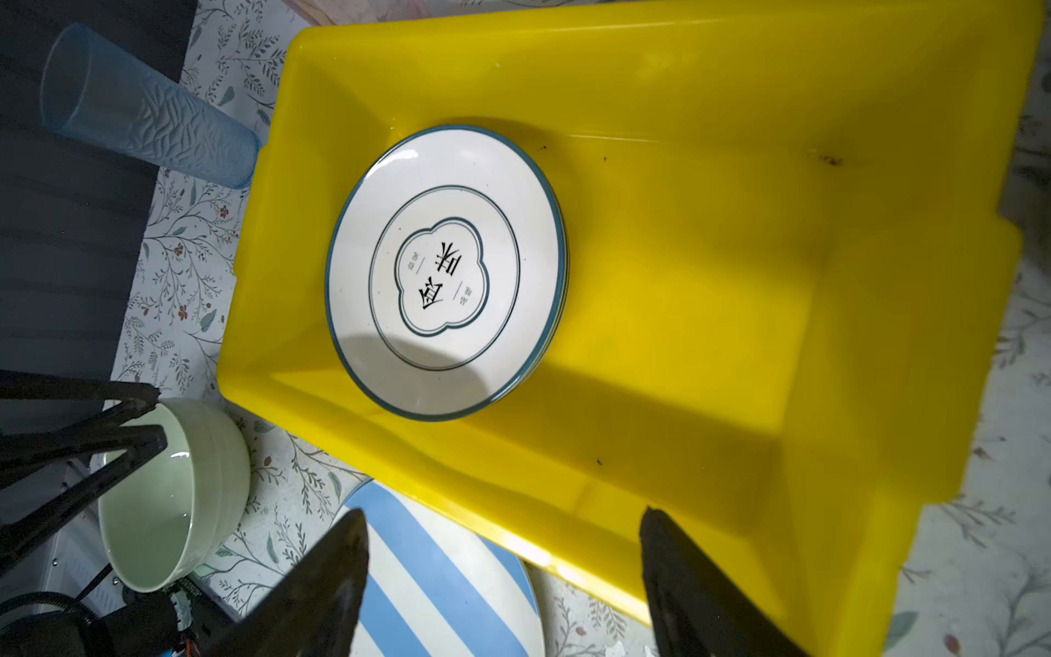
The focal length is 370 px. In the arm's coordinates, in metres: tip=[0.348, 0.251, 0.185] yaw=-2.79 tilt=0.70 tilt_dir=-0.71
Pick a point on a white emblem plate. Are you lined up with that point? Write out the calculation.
White emblem plate: pixel (444, 273)
Spot straight below the gripper: (597, 433)
Offset right in the image ≈ -0.108 m
Offset up in the image ≈ 0.108 m
Image right, in the arm's axes = (cos(yaw), sin(yaw)) = (cos(-2.79), sin(-2.79)) = (-0.939, -0.344)
Image up, in the arm's axes = (-sin(yaw), cos(yaw)) = (0.344, -0.939)
Move = offset right · image right + offset up · image up = -0.108 · (-0.939, -0.344) + 0.108 · (0.344, -0.939) = (0.139, -0.064) m
Goal = tip + move = (0.348, 0.251) + (0.139, -0.064) = (0.487, 0.187) m
Distance to move = √(0.139² + (-0.064)²) = 0.153 m
Lined up (within 0.02 m)? 0.153 ≥ 0.02, so no
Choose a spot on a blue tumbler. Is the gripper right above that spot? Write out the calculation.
Blue tumbler: pixel (142, 107)
Spot straight below the gripper: (597, 433)
Offset right in the image ≈ -0.351 m
Offset up in the image ≈ 0.245 m
Image right, in the arm's axes = (cos(yaw), sin(yaw)) = (cos(-2.79), sin(-2.79)) = (-0.939, -0.344)
Image up, in the arm's axes = (-sin(yaw), cos(yaw)) = (0.344, -0.939)
Move = offset right · image right + offset up · image up = -0.351 · (-0.939, -0.344) + 0.245 · (0.344, -0.939) = (0.414, -0.109) m
Goal = tip + move = (0.348, 0.251) + (0.414, -0.109) = (0.762, 0.142) m
Distance to move = √(0.414² + (-0.109)²) = 0.428 m
Lined up (within 0.02 m)? 0.428 ≥ 0.02, so no
